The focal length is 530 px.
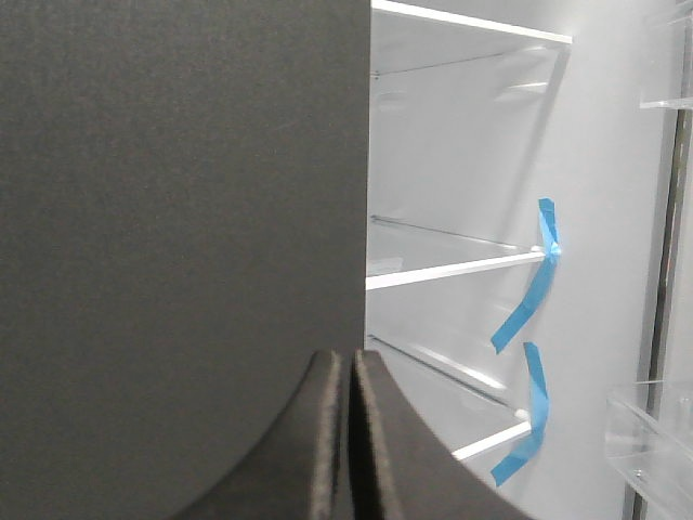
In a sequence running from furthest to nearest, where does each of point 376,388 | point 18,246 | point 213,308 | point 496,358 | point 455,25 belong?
point 496,358 > point 455,25 > point 213,308 > point 18,246 > point 376,388

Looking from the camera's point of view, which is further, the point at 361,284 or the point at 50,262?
the point at 361,284

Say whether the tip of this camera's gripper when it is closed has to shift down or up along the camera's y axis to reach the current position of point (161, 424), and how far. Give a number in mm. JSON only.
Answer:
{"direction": "down", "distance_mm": 75}

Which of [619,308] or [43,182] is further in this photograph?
[619,308]

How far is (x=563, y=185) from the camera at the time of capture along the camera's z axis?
2.176 feet

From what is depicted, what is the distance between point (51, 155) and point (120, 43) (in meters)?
0.064

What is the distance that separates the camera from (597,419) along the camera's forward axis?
2.106 feet

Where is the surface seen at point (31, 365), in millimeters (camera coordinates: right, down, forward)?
(-157, 63, 268)

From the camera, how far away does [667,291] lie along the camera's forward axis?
22.60 inches

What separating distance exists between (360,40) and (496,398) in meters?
0.585

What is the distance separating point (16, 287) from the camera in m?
0.257

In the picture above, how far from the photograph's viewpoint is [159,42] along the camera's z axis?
27.5cm

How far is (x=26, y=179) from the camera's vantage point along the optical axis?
0.823 ft

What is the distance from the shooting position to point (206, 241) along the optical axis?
12.05 inches

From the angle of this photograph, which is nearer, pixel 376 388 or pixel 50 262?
pixel 376 388

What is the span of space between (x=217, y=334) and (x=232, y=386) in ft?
0.122

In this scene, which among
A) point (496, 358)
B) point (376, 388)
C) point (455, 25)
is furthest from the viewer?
point (496, 358)

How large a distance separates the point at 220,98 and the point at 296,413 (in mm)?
244

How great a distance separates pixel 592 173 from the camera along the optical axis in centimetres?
63.1

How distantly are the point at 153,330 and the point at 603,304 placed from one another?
525 millimetres

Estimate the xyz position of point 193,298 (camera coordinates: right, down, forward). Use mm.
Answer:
(-89, 34, 308)

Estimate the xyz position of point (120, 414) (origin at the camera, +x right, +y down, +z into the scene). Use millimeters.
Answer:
(-125, 97, 297)

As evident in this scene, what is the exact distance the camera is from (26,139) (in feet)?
0.815

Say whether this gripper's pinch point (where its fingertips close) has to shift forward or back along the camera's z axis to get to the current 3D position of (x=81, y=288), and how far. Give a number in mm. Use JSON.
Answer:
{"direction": "forward", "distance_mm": 157}

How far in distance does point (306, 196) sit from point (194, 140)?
7.9 cm

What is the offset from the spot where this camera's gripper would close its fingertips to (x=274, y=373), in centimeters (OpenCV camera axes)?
(-4.7, 5.5, 23.4)

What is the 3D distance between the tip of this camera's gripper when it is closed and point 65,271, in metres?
0.206
